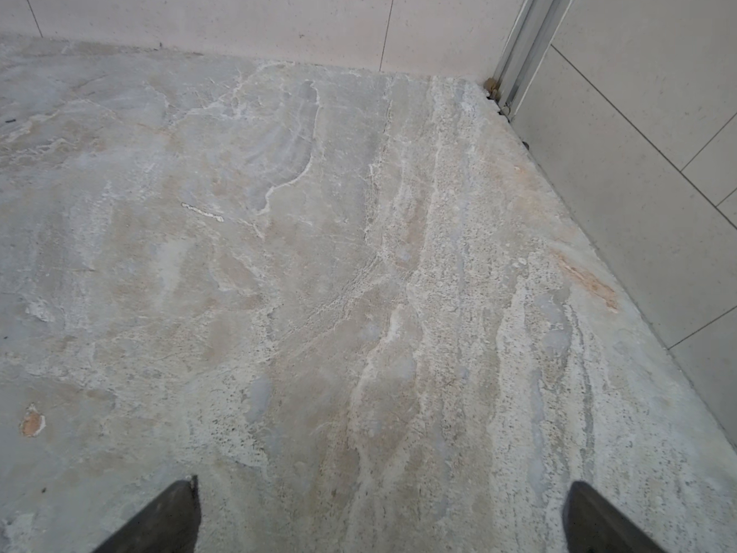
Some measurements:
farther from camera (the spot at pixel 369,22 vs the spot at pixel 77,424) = spot at pixel 369,22
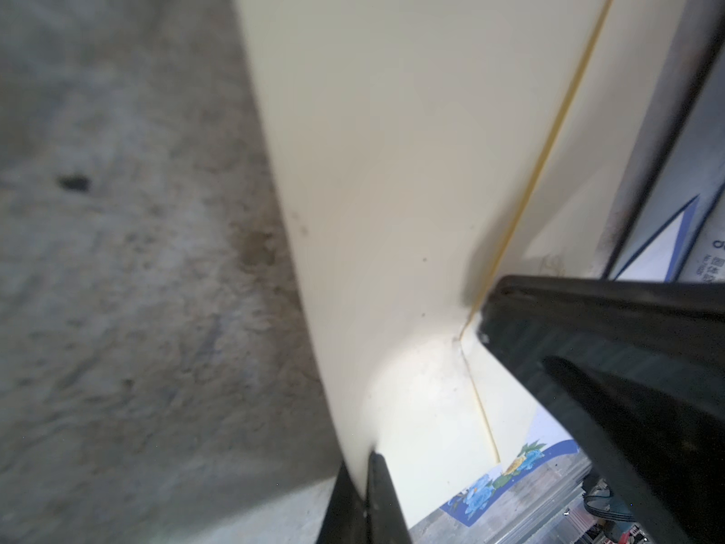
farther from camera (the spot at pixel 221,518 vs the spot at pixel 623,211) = spot at pixel 623,211
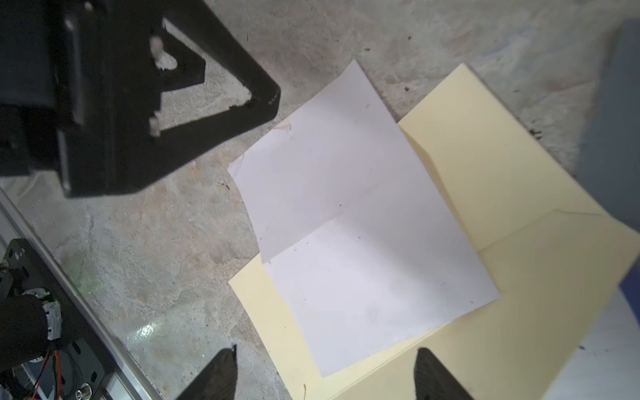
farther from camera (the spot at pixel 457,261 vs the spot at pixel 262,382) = spot at pixel 262,382
